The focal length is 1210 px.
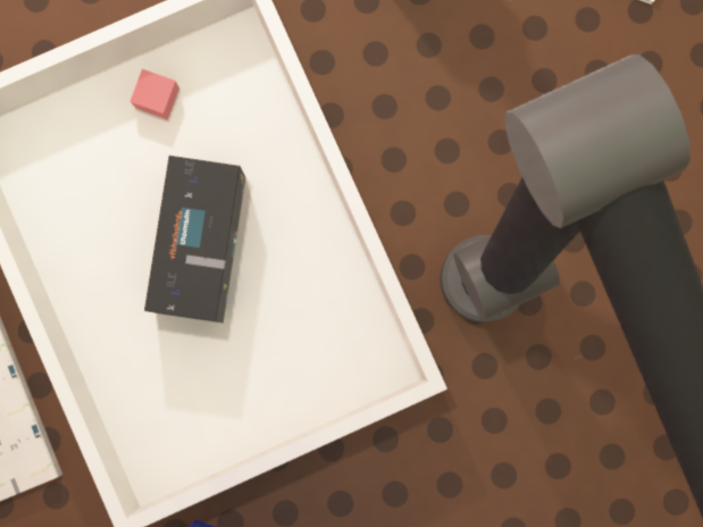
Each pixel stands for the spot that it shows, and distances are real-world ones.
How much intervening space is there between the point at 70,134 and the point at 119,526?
0.35 meters

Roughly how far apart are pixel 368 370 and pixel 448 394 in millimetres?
75

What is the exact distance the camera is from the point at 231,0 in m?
1.07

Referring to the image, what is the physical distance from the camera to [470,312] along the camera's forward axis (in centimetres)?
106.5

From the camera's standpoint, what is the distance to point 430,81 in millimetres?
1114

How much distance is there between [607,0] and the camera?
112.1 centimetres

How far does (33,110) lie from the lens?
1.10 m

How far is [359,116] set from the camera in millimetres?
1110

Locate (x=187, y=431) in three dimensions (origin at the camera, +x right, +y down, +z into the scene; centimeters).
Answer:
(-14.6, 15.0, 108.5)

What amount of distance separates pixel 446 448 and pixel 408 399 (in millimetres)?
97

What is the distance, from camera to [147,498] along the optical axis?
3.545ft

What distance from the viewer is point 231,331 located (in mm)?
1092

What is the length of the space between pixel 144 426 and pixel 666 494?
47.3 centimetres

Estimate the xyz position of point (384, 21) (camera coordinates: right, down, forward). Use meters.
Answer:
(0.030, -0.224, 1.117)

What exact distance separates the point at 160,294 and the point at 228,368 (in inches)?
4.28

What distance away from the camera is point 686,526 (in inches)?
42.92

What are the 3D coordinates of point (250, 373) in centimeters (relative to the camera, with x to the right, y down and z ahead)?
(-9.1, 9.9, 109.0)
